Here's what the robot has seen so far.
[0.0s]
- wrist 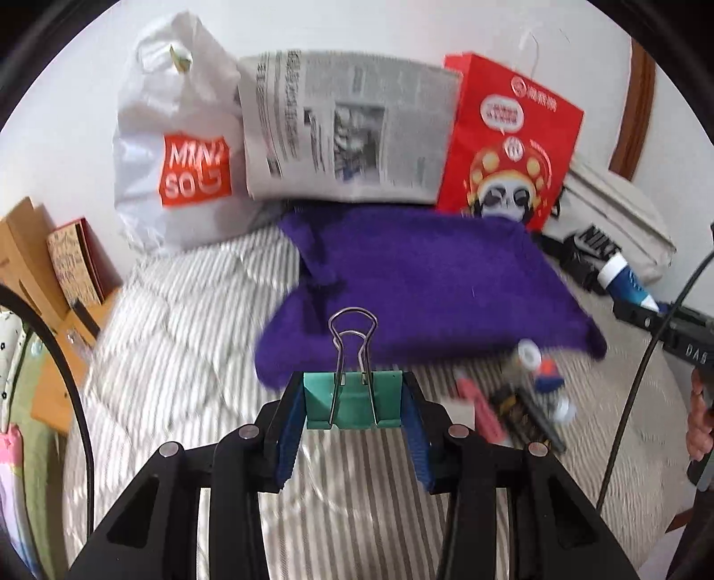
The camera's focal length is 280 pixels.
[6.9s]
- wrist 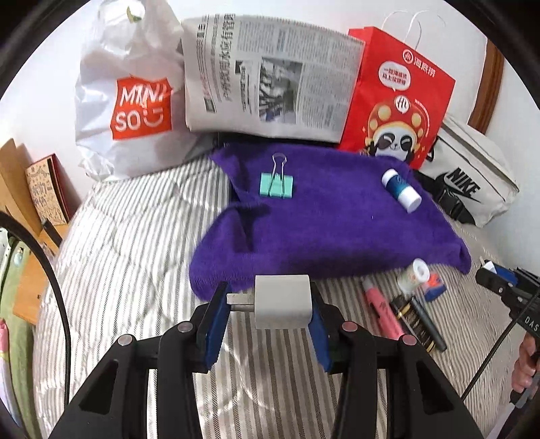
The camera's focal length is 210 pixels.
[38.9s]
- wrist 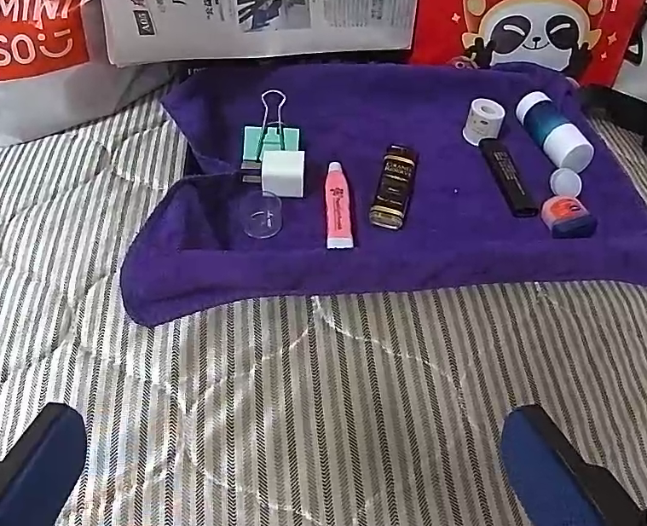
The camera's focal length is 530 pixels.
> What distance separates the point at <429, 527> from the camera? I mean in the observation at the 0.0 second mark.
13.5cm
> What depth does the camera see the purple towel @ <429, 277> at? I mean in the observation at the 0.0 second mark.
30.3cm
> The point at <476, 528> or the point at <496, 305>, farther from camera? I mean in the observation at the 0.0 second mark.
the point at <496, 305>
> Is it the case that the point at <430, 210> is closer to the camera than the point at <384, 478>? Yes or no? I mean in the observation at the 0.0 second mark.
no
